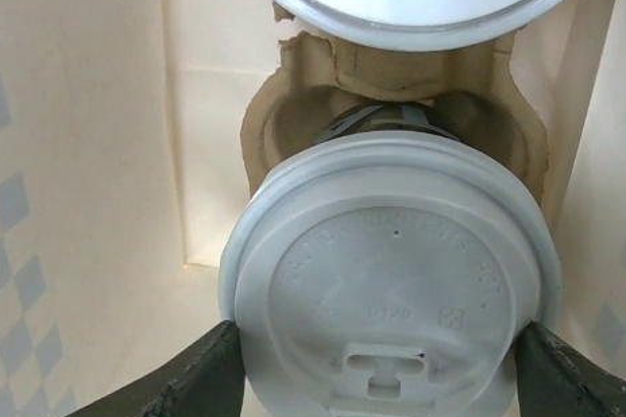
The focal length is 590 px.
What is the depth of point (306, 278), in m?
0.14
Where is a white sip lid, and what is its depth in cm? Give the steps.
Location: (390, 263)
Edges: (242, 216), (508, 355)
Size in the image = sqrt((508 - 242)**2 + (355 - 216)**2) = 300 px
True size ~ 7.2 cm
Depth = focal length * true size / size in the image = 590 * 7.2 / 300 = 14.2 cm
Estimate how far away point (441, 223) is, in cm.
13.0
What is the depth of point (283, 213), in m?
0.13
